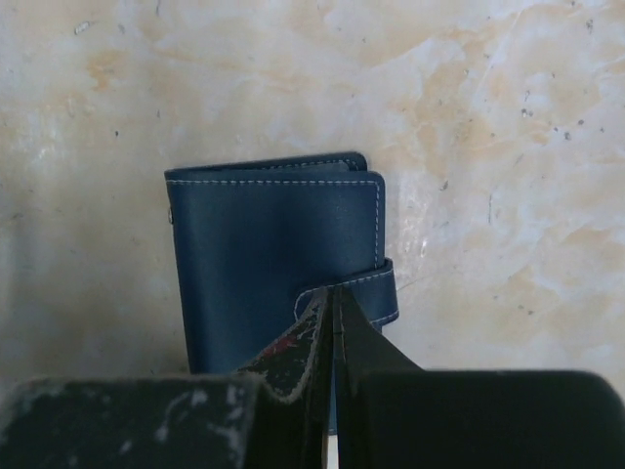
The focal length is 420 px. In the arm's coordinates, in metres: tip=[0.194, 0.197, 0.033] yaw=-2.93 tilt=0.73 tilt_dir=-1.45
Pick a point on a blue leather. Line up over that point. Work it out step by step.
Blue leather: pixel (278, 219)
Where the gripper would land: (333, 284)
Error right in the image ~ -0.020 m
Error up in the image ~ 0.026 m
Image right, in the arm's axes = (cos(yaw), sin(yaw)) = (cos(-2.93), sin(-2.93)) = (-0.978, -0.210)
Image up, in the arm's axes = (-sin(yaw), cos(yaw)) = (0.210, -0.978)
Move = error right * image right + error up * image up = -0.020 * (-0.978, -0.210) + 0.026 * (0.210, -0.978) = (0.025, -0.021) m
Target = tip + move = (0.194, 0.197) + (0.025, -0.021) = (0.219, 0.176) m
Distance to move = sqrt(0.025**2 + (-0.021)**2) = 0.033 m
Already lined up (within 0.02 m)? 0.033 >= 0.02, so no
